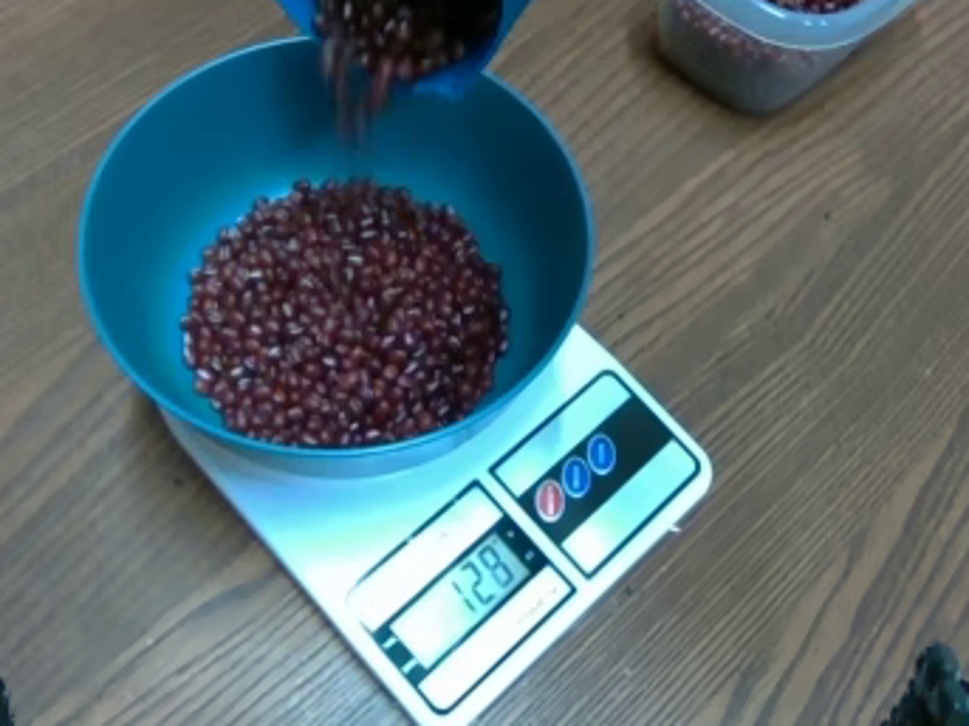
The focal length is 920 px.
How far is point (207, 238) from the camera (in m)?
0.358
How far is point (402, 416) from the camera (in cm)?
32.7
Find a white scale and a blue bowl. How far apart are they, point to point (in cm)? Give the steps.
White scale: pixel (453, 555), depth ≈ 33.8 cm
Blue bowl: pixel (233, 134), depth ≈ 34.7 cm
Offset across the image ≈ 17.8 cm
Depth offset = 34.7 - 33.8 = 0.9 cm
Total distance = sqrt(offset across the image^2 + depth offset^2) = sqrt(17.8^2 + 0.9^2) = 17.8 cm
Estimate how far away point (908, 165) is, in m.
0.461
